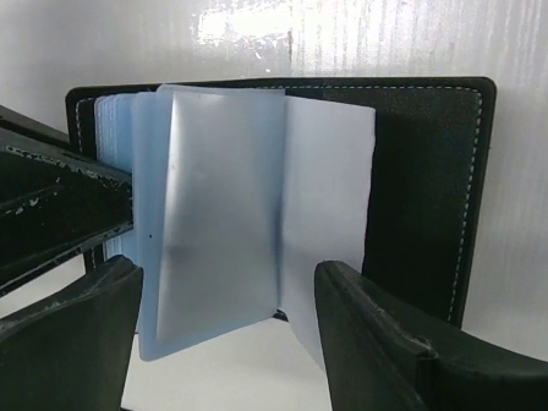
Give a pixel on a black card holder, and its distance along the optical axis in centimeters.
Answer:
(421, 190), 17 cm
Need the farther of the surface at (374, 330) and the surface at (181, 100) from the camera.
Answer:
the surface at (181, 100)
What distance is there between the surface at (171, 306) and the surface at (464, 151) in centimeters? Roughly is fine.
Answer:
approx. 11 cm
